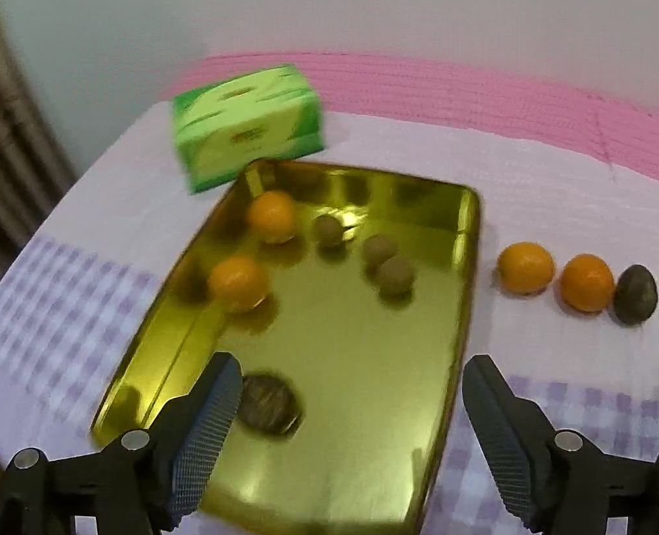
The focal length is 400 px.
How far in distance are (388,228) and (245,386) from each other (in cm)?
15.8

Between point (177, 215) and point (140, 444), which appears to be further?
point (177, 215)

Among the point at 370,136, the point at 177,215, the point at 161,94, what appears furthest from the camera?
the point at 161,94

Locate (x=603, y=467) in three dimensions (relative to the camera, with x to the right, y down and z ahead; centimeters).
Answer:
(5.4, 4.1, 5.9)

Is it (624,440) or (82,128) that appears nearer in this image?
(624,440)

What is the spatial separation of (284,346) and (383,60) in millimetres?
406

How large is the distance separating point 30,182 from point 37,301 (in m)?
0.845

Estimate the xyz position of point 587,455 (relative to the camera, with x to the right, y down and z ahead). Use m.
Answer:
(0.052, 0.039, 0.063)

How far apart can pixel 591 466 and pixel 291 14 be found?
0.576m

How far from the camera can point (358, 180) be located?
28.5 centimetres

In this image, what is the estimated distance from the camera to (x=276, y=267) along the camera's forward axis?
0.960 ft

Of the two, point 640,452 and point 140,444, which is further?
point 640,452

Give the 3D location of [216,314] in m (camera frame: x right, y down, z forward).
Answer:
(-0.079, 0.033, 0.272)

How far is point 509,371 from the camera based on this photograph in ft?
0.735

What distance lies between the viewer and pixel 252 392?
0.214 meters

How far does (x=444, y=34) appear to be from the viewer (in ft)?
1.404

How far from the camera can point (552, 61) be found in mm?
394

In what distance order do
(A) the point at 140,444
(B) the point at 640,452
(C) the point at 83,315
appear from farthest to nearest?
(C) the point at 83,315, (B) the point at 640,452, (A) the point at 140,444

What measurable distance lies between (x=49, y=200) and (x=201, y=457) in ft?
3.957

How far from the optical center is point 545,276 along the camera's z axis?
0.238 metres

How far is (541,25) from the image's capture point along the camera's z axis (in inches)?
14.38

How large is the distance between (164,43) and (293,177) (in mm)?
487

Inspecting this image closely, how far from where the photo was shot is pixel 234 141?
33.0 centimetres
